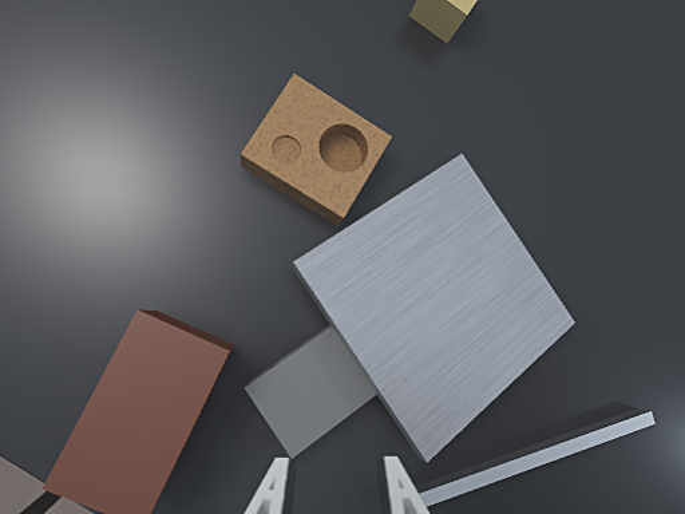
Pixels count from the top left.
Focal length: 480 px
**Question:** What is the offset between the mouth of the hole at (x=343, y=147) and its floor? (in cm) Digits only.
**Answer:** 1.8

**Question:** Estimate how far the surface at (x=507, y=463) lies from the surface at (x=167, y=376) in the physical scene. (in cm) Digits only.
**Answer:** 22.4

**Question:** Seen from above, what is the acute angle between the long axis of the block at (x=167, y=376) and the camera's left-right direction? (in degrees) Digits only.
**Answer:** 65

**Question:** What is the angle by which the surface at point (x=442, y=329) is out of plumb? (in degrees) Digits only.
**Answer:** 81

